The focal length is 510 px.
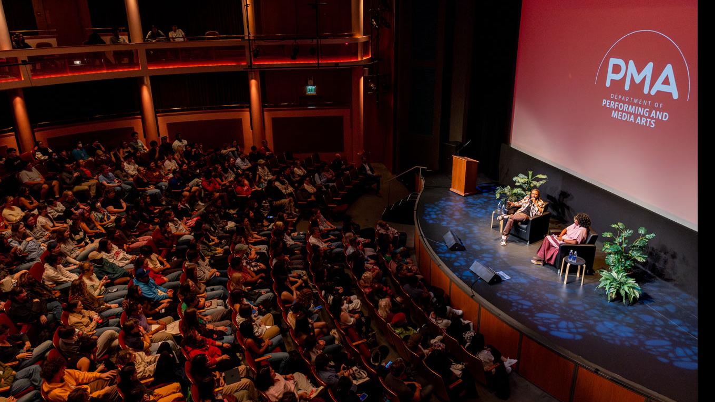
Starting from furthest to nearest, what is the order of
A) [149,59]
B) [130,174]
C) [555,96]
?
1. [149,59]
2. [130,174]
3. [555,96]

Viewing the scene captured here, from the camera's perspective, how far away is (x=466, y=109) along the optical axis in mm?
12446

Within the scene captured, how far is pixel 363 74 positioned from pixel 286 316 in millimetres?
9924

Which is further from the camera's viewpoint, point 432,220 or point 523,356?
point 432,220

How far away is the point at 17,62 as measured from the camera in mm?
11479

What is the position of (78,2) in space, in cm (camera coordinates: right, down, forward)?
(-774, -550, 1414)

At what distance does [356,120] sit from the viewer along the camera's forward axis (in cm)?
1620

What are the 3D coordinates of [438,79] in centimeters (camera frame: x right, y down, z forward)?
(207, -311, 1305)

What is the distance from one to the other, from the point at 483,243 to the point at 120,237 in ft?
19.7

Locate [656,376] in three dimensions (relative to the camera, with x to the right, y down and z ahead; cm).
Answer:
(321, 188, 547)

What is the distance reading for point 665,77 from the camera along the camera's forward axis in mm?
6935

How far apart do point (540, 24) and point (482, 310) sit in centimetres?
606

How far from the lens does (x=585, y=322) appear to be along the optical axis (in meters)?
6.45

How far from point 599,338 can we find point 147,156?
1056cm

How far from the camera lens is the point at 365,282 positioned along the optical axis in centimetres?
760

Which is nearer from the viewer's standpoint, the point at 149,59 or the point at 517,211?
the point at 517,211

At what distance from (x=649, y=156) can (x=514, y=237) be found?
251 centimetres

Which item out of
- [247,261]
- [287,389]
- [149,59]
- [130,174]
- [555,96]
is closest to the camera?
[287,389]

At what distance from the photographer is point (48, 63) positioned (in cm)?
1199

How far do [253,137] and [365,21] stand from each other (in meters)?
4.97

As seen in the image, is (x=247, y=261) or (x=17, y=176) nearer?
(x=247, y=261)

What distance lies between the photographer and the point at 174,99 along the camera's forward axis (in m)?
15.7

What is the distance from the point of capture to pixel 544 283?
742 cm
